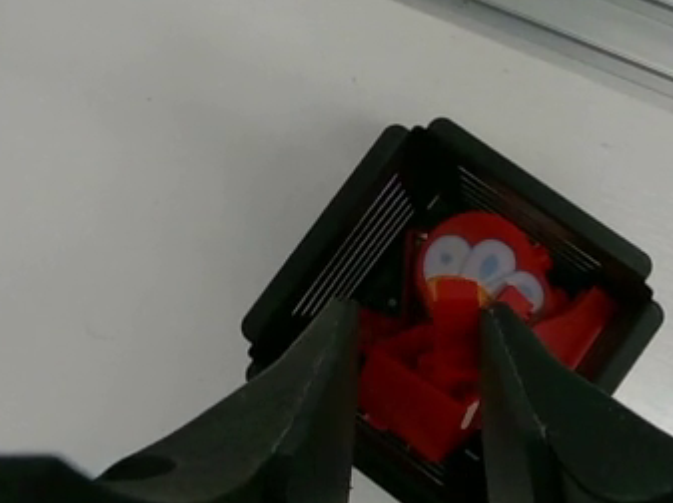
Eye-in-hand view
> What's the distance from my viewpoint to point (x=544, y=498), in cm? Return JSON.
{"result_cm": 8.0}
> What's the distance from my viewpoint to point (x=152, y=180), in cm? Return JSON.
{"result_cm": 33.0}
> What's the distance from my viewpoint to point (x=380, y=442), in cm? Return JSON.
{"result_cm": 20.9}
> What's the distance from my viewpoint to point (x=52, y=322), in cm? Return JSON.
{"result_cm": 33.1}
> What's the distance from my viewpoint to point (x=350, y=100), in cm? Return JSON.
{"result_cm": 31.9}
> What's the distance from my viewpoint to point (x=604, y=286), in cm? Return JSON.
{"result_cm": 22.1}
